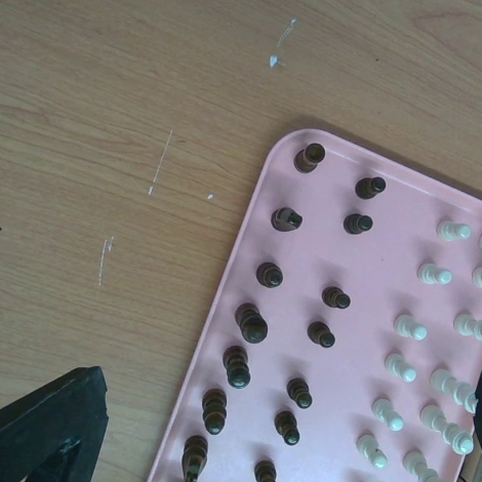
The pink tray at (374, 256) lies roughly 21.7 cm from the fingertips.
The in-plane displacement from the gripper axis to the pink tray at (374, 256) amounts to 6.3 cm to the right and 6.1 cm down.
